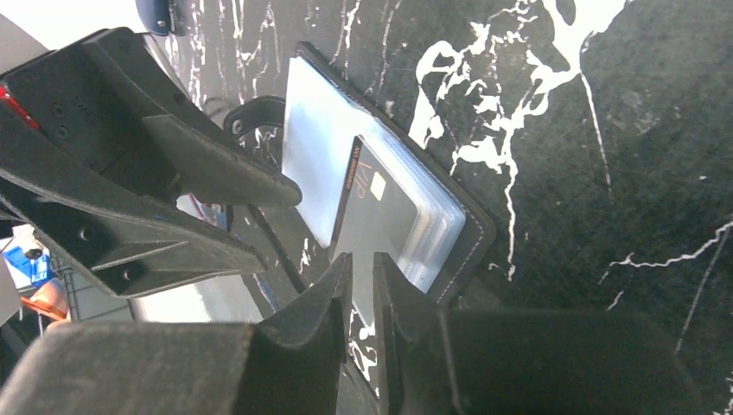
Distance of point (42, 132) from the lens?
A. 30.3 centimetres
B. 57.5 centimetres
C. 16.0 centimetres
C
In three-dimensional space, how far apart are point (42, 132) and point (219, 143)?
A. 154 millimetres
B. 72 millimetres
B
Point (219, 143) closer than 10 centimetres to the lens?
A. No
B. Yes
A
